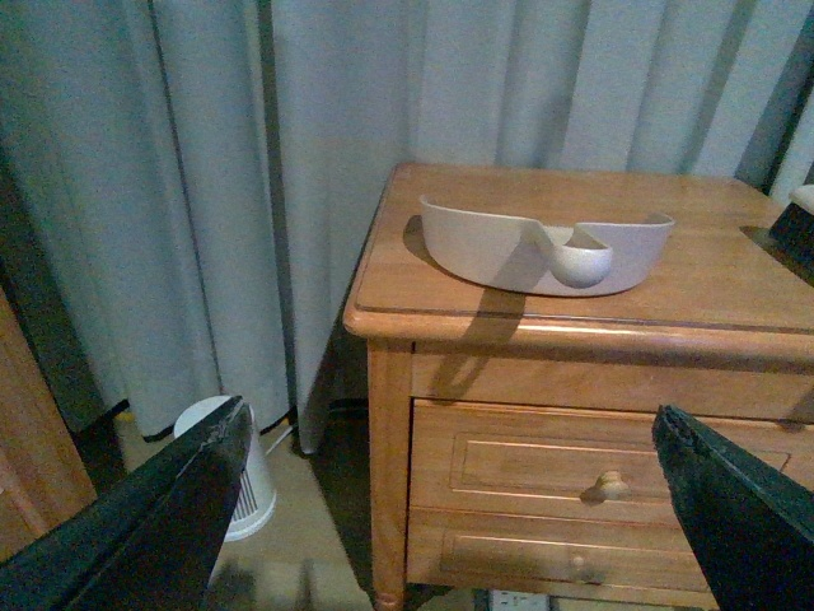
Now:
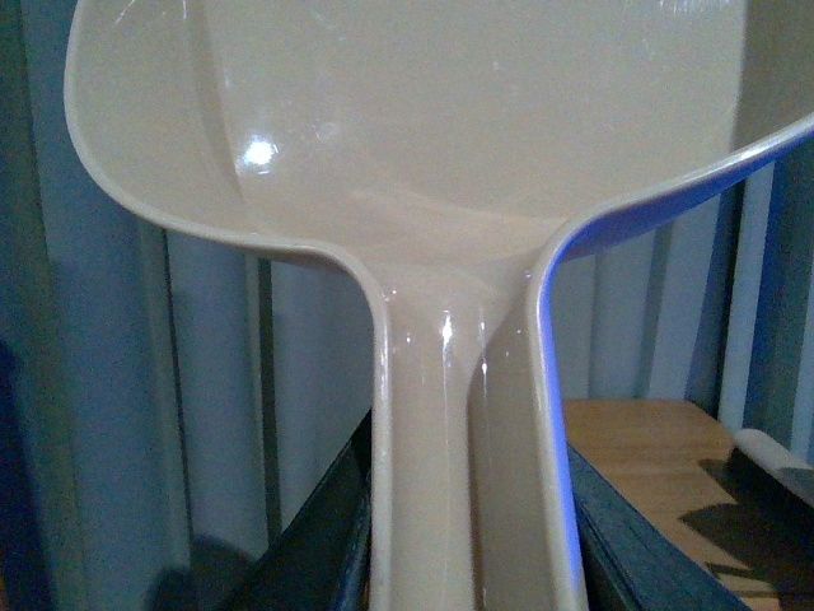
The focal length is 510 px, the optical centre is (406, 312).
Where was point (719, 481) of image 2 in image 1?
[759, 243]
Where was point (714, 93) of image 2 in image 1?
out of view
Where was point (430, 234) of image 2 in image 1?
out of view
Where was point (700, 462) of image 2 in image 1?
[742, 228]
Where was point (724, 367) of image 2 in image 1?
[792, 137]
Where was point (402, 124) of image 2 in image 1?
out of view
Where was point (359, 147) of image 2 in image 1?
out of view
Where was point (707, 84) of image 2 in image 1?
out of view
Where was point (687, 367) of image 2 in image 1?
[747, 138]
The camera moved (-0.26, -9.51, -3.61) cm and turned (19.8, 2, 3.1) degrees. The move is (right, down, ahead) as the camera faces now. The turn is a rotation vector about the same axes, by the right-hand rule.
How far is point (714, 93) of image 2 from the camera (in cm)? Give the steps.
Match in image 1: out of view, so can't triangulate
Depth by eye ≈ 15.5 cm
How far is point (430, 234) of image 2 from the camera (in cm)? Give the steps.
Match in image 1: out of view, so can't triangulate
Depth by eye ≈ 16.2 cm
